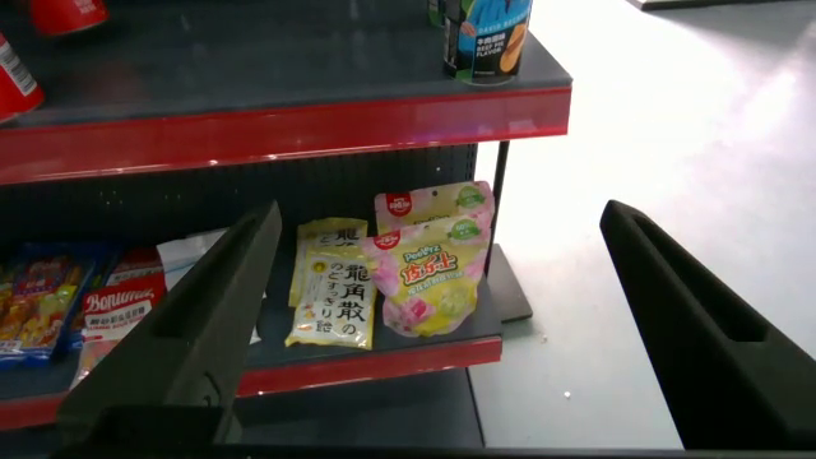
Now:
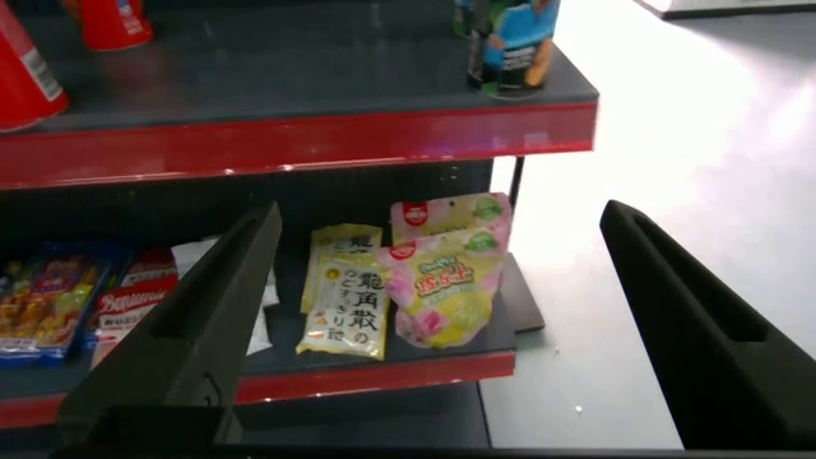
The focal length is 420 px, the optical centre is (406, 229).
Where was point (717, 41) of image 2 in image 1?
[696, 31]
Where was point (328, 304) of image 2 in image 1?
[315, 296]
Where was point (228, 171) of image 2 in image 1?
[213, 162]
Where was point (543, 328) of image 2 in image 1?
[531, 317]
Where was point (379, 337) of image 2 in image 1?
[367, 327]
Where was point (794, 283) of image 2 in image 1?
[773, 266]
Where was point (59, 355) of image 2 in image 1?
[44, 356]
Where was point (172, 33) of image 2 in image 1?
[149, 28]
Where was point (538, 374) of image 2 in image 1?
[526, 360]
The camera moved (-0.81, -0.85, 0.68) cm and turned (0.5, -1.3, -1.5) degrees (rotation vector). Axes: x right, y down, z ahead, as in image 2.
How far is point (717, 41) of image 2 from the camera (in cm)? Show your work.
In image 1: (696, 31)
Lens distortion: small
With the camera's turn undone = (696, 31) rotated by (-0.5, 1.3, 1.5) degrees = (714, 40)
Parallax in x = 714 − 717 = -3 px, too small to triangulate
Estimated depth ≈ 247.7 cm
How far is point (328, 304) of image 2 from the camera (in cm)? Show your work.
In image 1: (315, 296)
Lens distortion: small
With the camera's turn undone = (315, 296) rotated by (-0.5, 1.3, 1.5) degrees = (323, 297)
Parallax in y = 297 − 304 = -7 px, too small to triangulate
Estimated depth ≈ 68.4 cm
